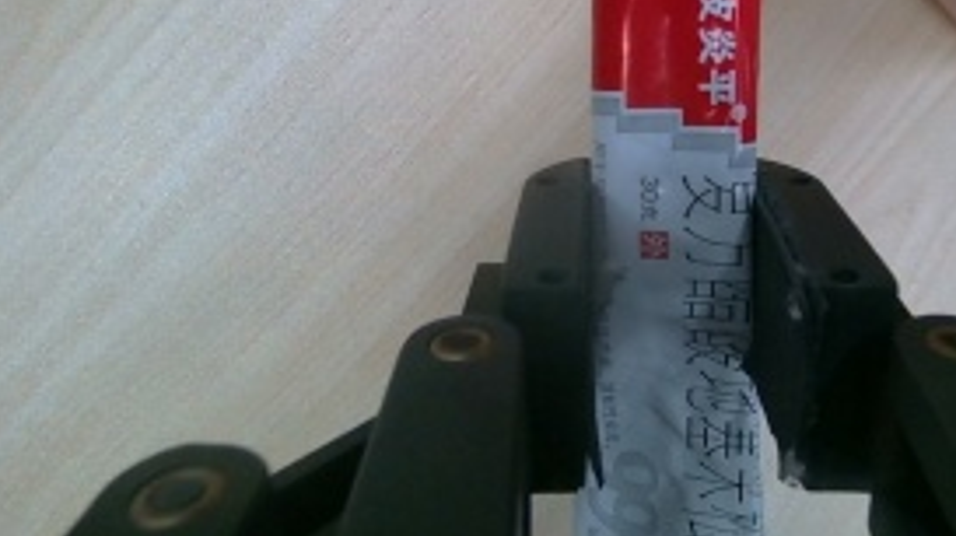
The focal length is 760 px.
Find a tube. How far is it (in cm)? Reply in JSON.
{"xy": [670, 513], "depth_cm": 9.5}
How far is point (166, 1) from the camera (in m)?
0.146
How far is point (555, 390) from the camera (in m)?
0.076
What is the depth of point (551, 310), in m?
0.076
